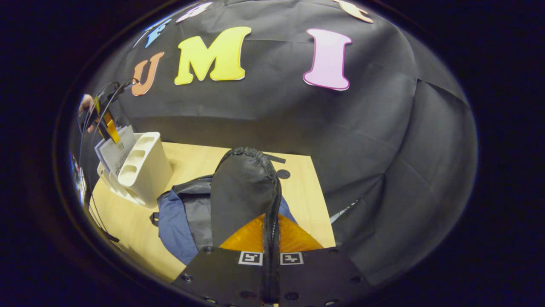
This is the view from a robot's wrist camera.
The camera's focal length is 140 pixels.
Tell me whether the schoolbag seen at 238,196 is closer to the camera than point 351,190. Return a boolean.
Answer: true
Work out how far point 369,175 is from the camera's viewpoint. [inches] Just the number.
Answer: 24.3
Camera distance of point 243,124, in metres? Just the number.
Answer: 0.559
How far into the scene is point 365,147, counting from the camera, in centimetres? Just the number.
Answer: 52.9
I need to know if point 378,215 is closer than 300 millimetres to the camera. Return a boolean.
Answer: false
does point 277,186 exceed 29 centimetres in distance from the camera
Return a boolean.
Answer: false
